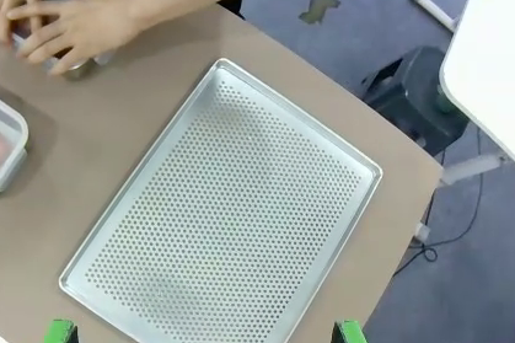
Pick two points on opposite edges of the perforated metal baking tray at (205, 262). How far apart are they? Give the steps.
Real span ≈ 30.5 cm
Edges: (136, 169), (316, 289)
Span in the image = sqrt((316 - 136)^2 + (289 - 169)^2) = 216 px
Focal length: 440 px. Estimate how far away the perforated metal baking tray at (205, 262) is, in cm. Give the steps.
Distance = focal length * real span / span in the image = 440 * 30.5 / 216 = 62.1 cm
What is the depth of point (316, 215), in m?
0.630
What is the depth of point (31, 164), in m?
0.598
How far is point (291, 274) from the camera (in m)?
0.614
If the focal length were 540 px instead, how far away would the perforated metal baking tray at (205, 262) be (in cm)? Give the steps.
Distance = focal length * real span / span in the image = 540 * 30.5 / 216 = 76.2 cm
